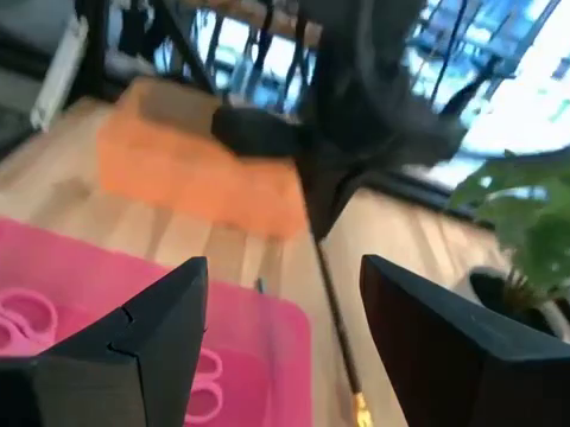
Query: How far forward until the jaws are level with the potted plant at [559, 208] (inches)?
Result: 7.1 in forward.
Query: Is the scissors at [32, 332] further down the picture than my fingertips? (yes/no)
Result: Yes.
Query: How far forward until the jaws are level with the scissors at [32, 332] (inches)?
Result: 5.4 in forward.
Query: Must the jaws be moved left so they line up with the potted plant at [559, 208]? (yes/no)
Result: No
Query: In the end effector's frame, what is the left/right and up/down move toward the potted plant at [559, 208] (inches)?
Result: In the gripper's frame, pointing the fingers straight at the potted plant at [559, 208] calls for a shift of 8.7 in to the right and 1.8 in down.
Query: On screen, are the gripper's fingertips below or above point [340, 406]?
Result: The gripper's fingertips appear above point [340, 406] in the frame.
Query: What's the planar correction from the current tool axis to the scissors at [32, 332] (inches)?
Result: The move is 6.9 in to the left and 5.1 in down.
